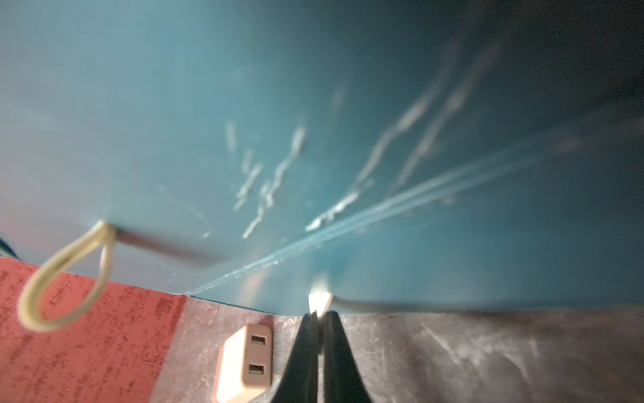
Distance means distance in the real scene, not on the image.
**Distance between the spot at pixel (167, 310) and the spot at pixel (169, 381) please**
Estimated: 195 mm.

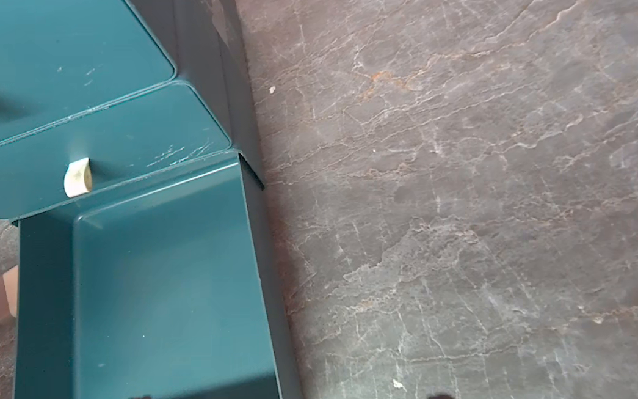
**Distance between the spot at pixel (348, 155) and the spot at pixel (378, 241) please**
Estimated: 71 mm.

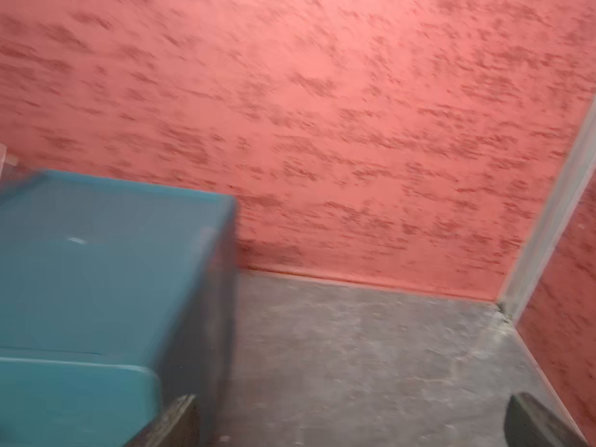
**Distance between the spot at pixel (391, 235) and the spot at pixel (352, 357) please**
Estimated: 232 mm.

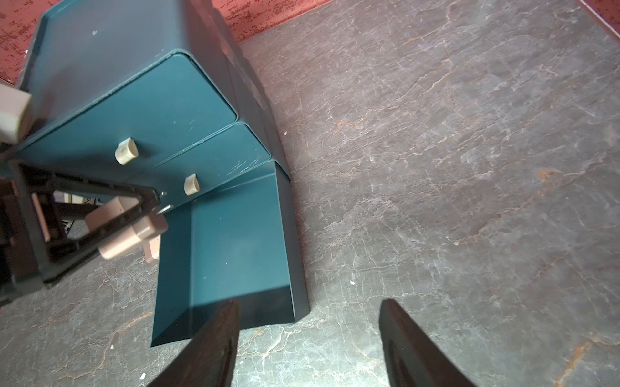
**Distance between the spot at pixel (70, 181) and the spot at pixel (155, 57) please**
Estimated: 96 mm.

